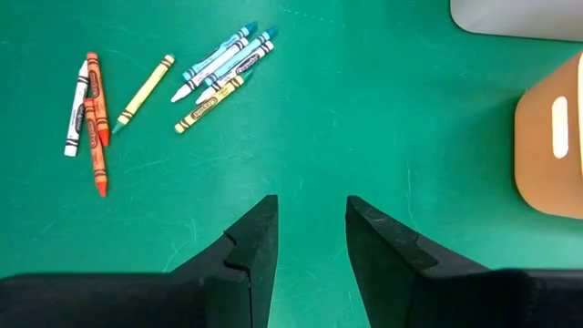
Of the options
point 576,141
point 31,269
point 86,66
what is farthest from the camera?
point 86,66

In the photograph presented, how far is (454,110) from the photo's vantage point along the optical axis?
0.930ft

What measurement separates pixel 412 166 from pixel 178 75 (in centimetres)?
23.6

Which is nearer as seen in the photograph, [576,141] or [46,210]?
[576,141]

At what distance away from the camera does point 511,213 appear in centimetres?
26.8

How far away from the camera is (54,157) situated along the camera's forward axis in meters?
0.263

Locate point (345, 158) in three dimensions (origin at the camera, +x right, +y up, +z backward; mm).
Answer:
(52, 3, -272)

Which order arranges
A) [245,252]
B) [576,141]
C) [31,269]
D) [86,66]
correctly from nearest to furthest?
[245,252]
[576,141]
[31,269]
[86,66]

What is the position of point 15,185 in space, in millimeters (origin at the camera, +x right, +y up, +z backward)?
(-243, -21, -258)

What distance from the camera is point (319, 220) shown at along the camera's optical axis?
262mm

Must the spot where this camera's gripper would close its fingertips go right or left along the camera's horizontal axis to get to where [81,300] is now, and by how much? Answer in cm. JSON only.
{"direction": "left", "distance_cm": 3.6}

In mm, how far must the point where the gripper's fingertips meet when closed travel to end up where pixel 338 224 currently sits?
160

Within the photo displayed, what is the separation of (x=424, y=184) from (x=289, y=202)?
125mm

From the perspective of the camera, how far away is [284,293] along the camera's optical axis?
0.250 meters

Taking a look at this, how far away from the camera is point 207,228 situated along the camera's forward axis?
0.845ft

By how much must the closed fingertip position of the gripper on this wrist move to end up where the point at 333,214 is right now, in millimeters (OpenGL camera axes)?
(29, -28, -154)

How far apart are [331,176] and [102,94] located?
0.732 feet

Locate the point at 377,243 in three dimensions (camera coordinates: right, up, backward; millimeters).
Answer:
(23, -21, -76)

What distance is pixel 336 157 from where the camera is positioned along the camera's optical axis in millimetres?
272

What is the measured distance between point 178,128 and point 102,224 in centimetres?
10.6

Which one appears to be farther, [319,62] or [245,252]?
[319,62]

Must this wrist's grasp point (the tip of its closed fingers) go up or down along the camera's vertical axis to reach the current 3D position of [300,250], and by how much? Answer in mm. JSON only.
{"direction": "down", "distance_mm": 58}

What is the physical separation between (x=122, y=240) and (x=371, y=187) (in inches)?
8.83

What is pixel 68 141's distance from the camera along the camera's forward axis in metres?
0.258

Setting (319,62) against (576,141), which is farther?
(319,62)

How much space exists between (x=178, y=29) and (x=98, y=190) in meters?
0.170

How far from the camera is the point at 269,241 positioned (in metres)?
0.081
